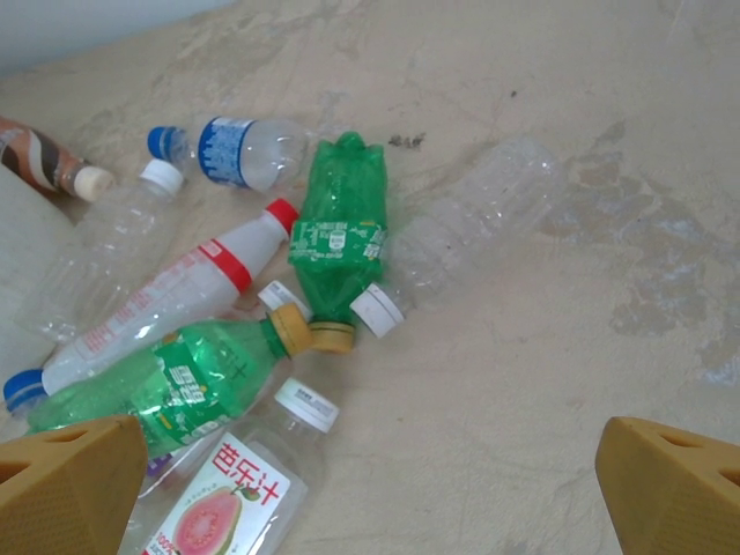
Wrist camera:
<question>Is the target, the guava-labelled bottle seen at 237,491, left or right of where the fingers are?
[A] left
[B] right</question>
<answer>[A] left</answer>
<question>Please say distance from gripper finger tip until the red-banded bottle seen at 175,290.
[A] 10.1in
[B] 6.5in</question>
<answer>[A] 10.1in</answer>
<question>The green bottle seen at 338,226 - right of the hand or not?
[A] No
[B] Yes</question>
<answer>[A] No</answer>
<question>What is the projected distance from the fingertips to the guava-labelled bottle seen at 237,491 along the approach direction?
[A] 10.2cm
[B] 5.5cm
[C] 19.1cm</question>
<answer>[A] 10.2cm</answer>
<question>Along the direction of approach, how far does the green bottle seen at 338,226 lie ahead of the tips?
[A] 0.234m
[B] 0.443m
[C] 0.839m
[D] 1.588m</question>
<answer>[A] 0.234m</answer>
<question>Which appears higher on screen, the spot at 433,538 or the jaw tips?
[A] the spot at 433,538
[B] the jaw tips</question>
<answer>[B] the jaw tips</answer>
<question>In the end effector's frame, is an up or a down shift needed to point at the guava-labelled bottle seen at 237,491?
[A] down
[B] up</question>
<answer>[A] down</answer>
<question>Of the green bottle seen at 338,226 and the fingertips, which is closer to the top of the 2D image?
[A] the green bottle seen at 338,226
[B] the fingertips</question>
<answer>[A] the green bottle seen at 338,226</answer>
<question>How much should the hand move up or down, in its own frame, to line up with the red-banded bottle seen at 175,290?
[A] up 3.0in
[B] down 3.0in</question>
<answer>[B] down 3.0in</answer>
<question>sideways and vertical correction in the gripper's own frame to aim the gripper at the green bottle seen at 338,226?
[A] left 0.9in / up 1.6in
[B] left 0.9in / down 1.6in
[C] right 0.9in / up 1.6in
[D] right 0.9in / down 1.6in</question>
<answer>[B] left 0.9in / down 1.6in</answer>
